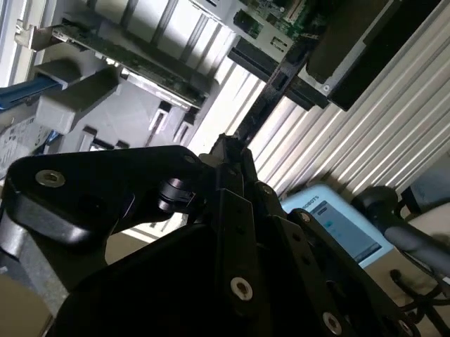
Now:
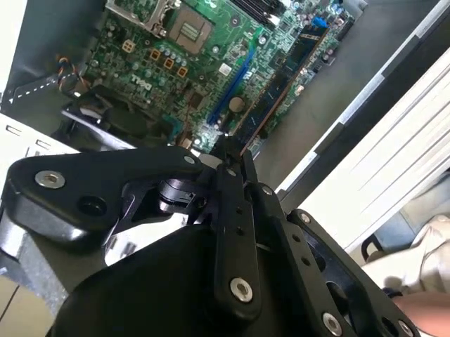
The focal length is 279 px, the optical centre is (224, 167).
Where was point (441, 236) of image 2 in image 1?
out of view
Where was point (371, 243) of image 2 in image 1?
[404, 207]
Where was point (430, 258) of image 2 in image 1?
out of view
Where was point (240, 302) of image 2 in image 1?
on the gripper
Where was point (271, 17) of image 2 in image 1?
out of view
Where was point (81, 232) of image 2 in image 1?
on the gripper
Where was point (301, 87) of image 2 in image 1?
out of view
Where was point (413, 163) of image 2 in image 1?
out of view
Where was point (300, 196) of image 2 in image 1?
[421, 10]
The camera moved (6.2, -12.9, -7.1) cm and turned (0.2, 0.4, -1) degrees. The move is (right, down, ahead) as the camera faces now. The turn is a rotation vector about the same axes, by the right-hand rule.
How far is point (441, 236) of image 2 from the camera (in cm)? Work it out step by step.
Match in image 1: out of view, so can't triangulate
Depth ≈ 67.1 cm
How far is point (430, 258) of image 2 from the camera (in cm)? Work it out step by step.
Match in image 1: out of view, so can't triangulate
Depth ≈ 70.0 cm
